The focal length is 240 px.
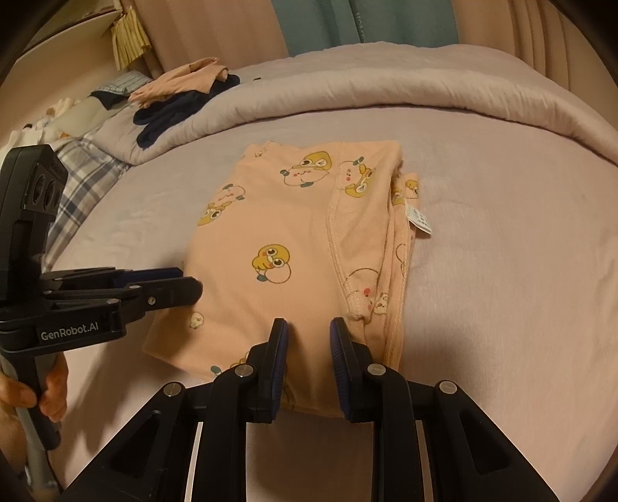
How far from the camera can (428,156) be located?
203mm

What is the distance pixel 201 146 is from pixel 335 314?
0.470 meters

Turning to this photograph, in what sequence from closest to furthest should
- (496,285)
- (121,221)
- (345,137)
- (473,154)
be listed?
(496,285) < (473,154) < (345,137) < (121,221)

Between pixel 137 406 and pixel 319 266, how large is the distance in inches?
6.38

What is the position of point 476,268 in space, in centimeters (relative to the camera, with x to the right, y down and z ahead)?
(10.3, 0.2, 12.0)

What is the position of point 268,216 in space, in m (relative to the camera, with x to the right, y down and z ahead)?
(-0.029, -0.035, 0.169)

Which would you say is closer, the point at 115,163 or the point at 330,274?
the point at 330,274

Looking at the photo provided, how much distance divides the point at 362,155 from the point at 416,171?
2.02 inches

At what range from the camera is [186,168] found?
14.43 inches

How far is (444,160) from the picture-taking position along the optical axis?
7.66 inches

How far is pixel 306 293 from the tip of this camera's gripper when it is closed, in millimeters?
21

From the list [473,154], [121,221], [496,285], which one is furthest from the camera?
[121,221]

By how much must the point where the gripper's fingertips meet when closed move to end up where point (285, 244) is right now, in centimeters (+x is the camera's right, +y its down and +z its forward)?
(-1.6, -4.9, 2.2)

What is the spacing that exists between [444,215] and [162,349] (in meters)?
0.221

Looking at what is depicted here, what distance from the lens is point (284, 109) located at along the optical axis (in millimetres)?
368

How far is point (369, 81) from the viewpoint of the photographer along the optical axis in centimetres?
29.0

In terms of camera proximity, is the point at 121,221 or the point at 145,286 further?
the point at 121,221

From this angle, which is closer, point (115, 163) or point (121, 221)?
point (121, 221)

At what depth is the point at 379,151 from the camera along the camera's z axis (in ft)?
0.633

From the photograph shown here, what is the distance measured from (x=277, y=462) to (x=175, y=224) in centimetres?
25.0

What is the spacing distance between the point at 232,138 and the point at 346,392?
0.445 meters

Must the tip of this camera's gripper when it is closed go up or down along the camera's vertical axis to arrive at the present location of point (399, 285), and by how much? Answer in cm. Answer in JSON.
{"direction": "up", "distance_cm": 2.5}

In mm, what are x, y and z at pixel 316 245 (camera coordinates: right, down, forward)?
(5, -11, 145)

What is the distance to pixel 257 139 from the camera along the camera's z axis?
0.343 metres

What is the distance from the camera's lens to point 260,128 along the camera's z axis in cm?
37.7

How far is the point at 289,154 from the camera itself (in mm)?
228

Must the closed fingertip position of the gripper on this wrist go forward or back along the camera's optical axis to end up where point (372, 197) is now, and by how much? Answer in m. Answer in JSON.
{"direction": "forward", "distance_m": 0.026}
